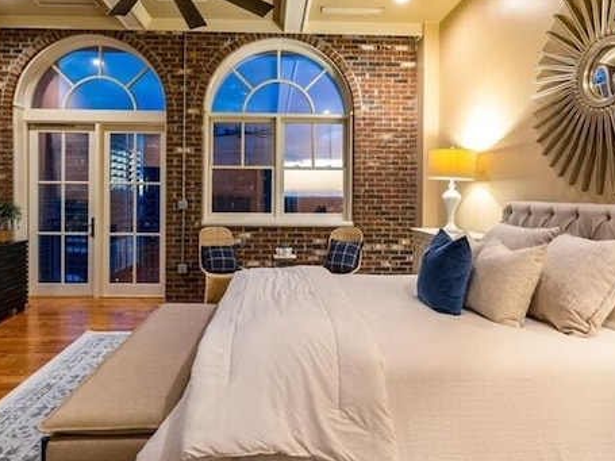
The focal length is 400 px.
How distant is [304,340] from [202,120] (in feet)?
12.4

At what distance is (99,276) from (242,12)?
3.54 meters

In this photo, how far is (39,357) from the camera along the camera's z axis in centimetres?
301

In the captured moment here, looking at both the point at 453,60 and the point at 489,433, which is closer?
the point at 489,433

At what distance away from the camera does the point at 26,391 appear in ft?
8.13

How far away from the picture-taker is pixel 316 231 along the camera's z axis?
4892 millimetres

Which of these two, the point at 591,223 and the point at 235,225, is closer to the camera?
the point at 591,223

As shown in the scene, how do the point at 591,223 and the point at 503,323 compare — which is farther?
the point at 591,223

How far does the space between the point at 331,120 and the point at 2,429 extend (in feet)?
13.9

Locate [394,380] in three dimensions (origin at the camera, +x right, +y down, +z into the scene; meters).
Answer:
(0.29, 0.52, 1.47)

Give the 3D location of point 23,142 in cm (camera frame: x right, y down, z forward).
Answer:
(-344, -106, 450)

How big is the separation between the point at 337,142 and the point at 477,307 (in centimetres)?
335

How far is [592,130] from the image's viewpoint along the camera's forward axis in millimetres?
2545

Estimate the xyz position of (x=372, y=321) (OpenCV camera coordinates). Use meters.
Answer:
(0.28, 0.40, 1.87)

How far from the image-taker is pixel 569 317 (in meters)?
1.85

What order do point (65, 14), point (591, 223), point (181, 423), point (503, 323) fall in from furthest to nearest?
point (65, 14) → point (591, 223) → point (503, 323) → point (181, 423)

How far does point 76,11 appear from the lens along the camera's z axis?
4103 millimetres

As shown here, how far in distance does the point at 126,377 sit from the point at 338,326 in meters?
0.93

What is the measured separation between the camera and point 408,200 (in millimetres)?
4997

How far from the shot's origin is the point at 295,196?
5002mm

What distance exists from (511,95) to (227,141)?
3.01 meters

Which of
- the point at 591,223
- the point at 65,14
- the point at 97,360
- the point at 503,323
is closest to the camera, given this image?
the point at 503,323

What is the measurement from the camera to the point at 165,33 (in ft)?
14.6
